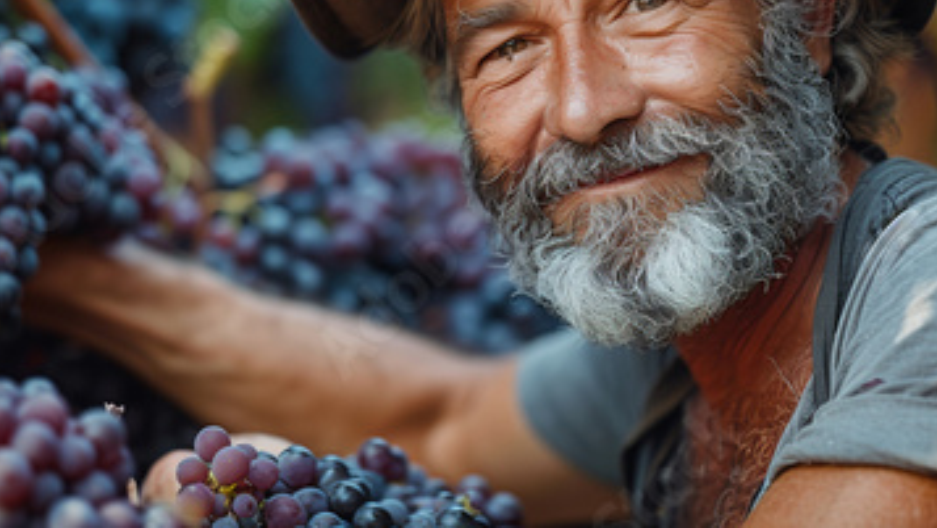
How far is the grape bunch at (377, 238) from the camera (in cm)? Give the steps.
Edges: (209, 221), (558, 324)
True size ≈ 17.6 cm
Size in the image = √((558 - 209)² + (324 - 221)²) = 364 px
Focal length ≈ 2510 px
Depth = focal length × true size / size in the image = 2510 × 17.6 / 364 = 121.4 cm
